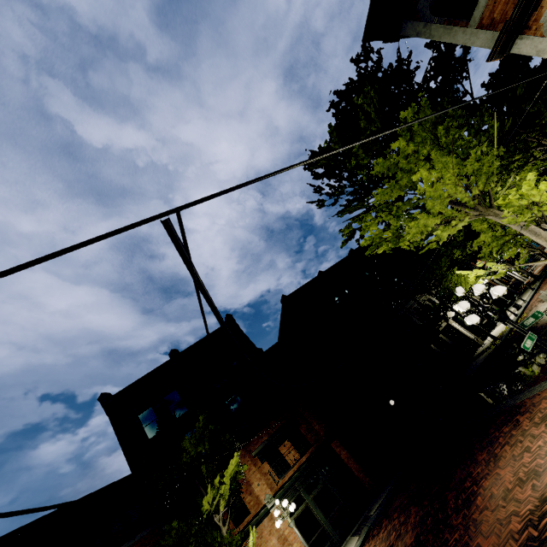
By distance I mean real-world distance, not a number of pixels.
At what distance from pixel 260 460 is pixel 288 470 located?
2211mm

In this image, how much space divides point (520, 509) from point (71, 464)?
4120 inches

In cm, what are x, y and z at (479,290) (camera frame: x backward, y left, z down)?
(-678, -512, 41)

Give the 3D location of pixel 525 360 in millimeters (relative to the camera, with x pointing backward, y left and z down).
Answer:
(-12750, -11734, 4044)

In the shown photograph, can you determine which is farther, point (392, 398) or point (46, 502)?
point (46, 502)

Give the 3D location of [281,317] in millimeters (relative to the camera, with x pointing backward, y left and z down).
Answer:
(-27828, -826, 4479)

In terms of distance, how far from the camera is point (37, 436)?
2901 inches

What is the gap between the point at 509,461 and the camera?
787 cm

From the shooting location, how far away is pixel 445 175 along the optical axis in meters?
7.01

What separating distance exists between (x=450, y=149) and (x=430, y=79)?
15.2 m

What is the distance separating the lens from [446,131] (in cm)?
787

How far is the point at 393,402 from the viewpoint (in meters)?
19.1

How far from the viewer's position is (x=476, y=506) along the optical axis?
7.63 m

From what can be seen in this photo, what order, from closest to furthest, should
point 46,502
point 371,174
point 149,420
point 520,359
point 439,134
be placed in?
point 439,134 < point 371,174 < point 520,359 < point 149,420 < point 46,502

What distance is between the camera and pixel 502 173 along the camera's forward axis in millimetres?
13492

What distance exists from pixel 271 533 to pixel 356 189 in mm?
17900

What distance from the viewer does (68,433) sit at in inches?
3125

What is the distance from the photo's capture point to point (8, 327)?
78.9 metres

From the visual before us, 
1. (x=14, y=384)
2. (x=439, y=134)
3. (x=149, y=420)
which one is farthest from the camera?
(x=14, y=384)

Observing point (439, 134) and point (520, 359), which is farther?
point (520, 359)

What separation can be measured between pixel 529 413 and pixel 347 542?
38.8 ft

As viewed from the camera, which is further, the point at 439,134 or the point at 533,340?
the point at 439,134

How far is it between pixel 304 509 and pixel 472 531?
11.2m
